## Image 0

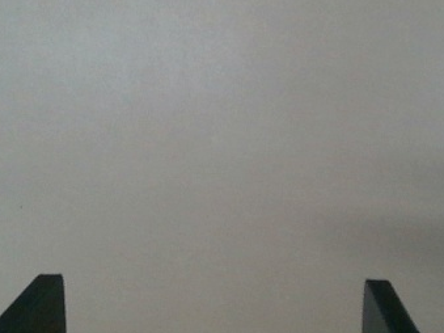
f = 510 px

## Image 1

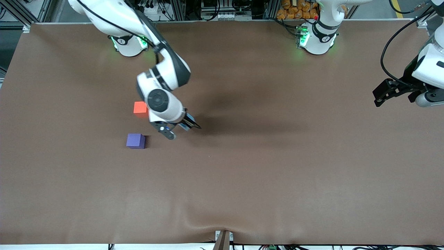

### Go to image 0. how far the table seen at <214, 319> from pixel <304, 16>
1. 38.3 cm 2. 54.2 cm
1. 38.3 cm

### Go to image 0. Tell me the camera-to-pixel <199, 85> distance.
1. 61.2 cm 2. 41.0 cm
1. 61.2 cm

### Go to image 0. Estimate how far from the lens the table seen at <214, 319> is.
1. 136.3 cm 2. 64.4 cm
2. 64.4 cm

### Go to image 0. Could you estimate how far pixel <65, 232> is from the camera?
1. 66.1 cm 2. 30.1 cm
1. 66.1 cm

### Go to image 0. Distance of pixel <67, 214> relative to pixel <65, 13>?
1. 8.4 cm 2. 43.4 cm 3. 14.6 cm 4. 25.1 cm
4. 25.1 cm

